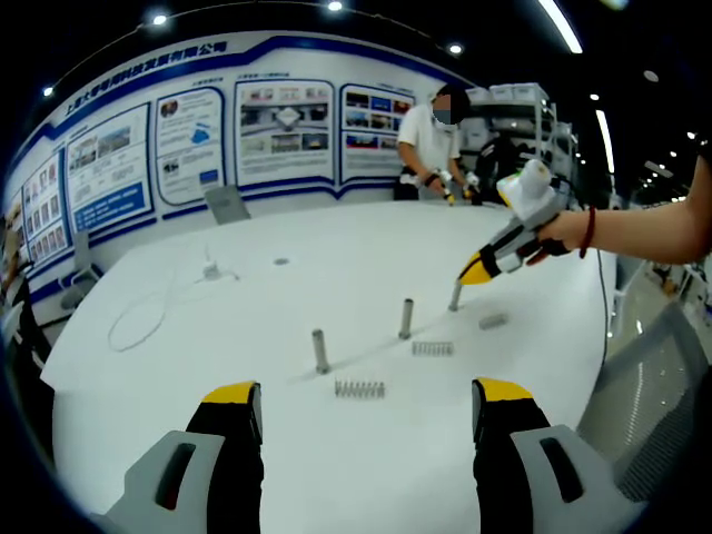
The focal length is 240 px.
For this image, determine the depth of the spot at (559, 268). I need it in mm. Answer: approximately 511 millimeters
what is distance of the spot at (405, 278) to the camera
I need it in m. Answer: approximately 0.459 meters
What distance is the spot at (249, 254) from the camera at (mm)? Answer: approximately 587 millimeters
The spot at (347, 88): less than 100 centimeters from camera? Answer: no
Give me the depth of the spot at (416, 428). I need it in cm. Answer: approximately 18.5 centimeters
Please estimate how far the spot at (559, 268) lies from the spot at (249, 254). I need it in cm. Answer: approximately 88.2 centimeters
